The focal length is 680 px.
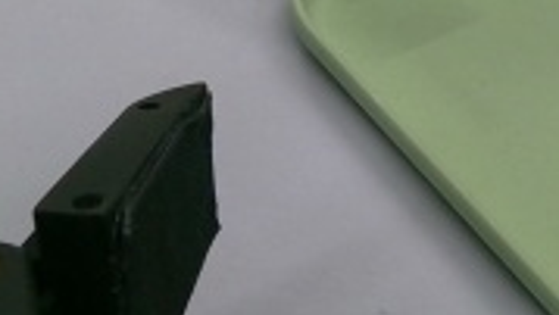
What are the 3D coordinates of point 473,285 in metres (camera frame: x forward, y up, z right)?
(0.177, -0.034, 0.052)

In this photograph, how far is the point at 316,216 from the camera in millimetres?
187

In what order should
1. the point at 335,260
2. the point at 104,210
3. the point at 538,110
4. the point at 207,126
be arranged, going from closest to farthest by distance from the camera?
the point at 104,210
the point at 207,126
the point at 335,260
the point at 538,110

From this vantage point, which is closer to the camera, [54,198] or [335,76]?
[54,198]

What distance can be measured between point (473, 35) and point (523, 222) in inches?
2.85

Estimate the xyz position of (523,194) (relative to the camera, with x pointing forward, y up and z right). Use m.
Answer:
(0.191, -0.011, 0.071)

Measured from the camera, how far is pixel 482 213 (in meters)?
0.179

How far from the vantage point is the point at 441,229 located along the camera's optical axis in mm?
186

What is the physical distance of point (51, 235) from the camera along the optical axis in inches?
2.88

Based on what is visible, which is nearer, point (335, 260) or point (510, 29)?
point (335, 260)

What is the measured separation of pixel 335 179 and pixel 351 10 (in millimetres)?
66

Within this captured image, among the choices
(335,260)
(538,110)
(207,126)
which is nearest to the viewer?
(207,126)

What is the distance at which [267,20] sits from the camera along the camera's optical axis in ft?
0.742

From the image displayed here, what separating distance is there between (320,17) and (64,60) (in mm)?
81

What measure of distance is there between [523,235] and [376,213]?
41 mm

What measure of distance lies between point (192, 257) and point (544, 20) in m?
0.184

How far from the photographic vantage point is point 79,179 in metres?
0.079

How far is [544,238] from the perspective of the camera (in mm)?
183

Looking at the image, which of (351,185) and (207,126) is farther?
(351,185)

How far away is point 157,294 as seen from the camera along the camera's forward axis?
0.082 m

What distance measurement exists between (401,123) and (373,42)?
0.127 feet

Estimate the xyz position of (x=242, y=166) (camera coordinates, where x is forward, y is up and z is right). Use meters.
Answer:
(0.195, -0.002, -0.010)

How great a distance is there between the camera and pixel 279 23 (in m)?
0.226
